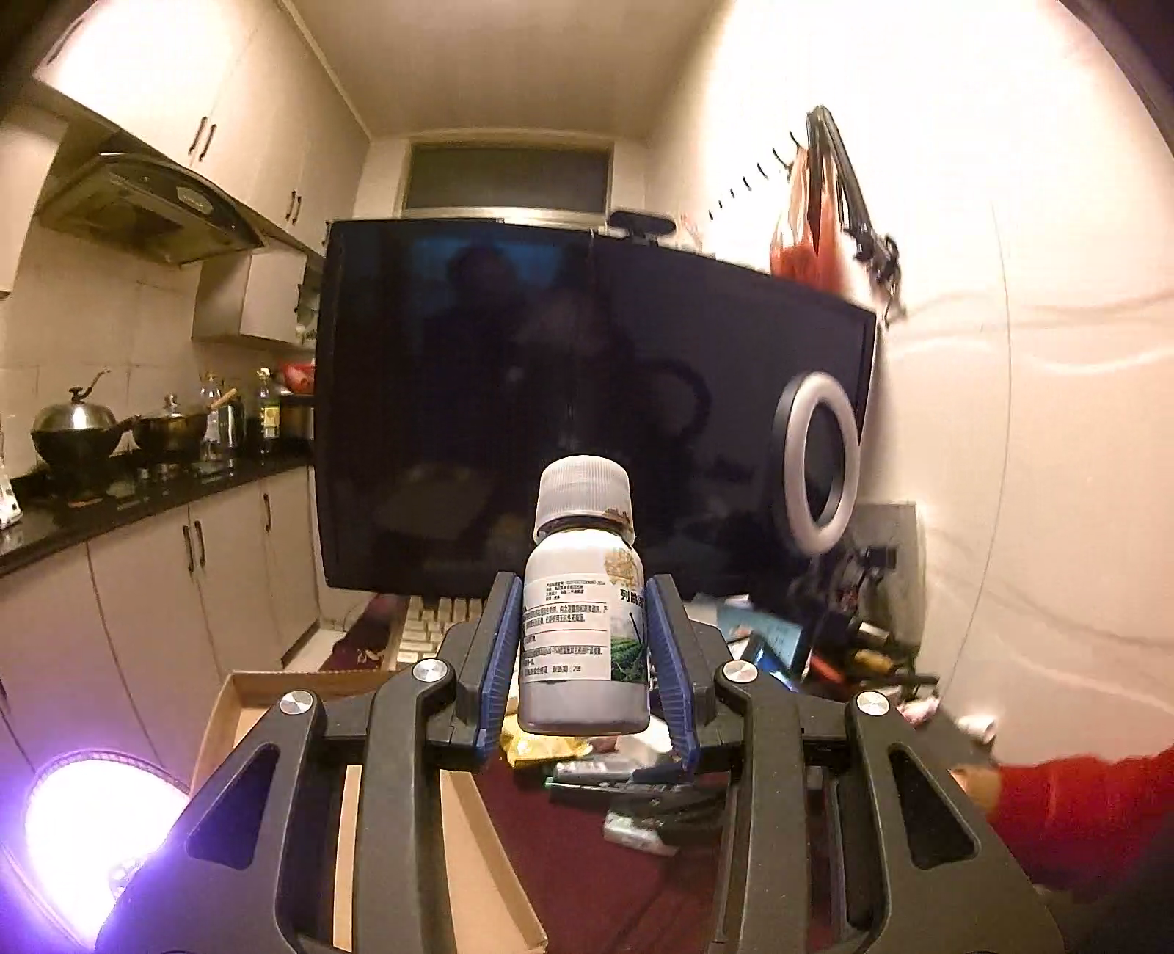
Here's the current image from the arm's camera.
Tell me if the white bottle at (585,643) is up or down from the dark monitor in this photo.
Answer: down
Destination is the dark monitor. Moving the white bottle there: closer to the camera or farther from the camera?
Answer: farther
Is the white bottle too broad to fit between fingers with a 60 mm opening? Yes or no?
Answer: no
